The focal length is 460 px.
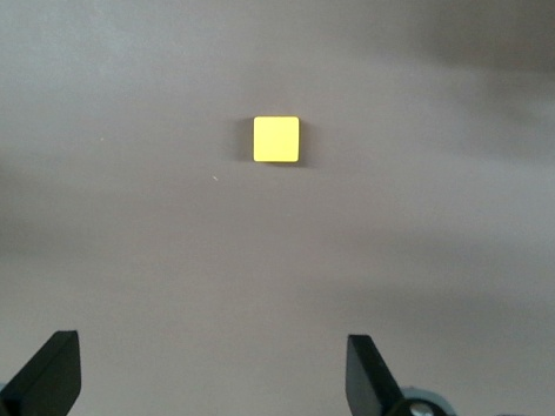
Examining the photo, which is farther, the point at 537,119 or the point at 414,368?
the point at 414,368

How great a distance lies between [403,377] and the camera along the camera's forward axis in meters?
0.608

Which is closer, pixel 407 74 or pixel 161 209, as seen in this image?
pixel 407 74

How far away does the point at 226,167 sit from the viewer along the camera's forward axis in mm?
556

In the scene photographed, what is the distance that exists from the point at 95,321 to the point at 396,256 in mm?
399

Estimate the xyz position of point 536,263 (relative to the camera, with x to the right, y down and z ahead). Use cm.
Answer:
(31.5, 6.7, 57.7)

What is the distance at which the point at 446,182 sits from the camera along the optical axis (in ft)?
1.829

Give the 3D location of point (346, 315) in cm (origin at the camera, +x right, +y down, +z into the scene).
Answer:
(8.6, 13.6, 59.3)

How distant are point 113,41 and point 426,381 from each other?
580mm

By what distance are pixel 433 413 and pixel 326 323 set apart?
49.7cm

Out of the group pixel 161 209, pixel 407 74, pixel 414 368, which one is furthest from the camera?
pixel 414 368

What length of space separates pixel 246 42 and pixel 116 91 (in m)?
0.168

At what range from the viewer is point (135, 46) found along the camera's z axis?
1.725 ft

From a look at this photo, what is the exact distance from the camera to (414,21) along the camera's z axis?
0.520m

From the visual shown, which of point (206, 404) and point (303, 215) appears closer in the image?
point (303, 215)

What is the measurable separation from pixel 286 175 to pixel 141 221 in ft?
0.629

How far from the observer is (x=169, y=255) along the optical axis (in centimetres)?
57.9

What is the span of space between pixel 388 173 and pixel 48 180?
0.425m

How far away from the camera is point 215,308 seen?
0.592m

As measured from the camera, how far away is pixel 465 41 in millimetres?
524

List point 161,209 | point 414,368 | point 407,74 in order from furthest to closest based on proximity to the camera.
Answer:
point 414,368 → point 161,209 → point 407,74

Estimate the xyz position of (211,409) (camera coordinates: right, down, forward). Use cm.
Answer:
(-9.0, 27.1, 62.1)

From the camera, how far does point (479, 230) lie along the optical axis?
56.9 cm
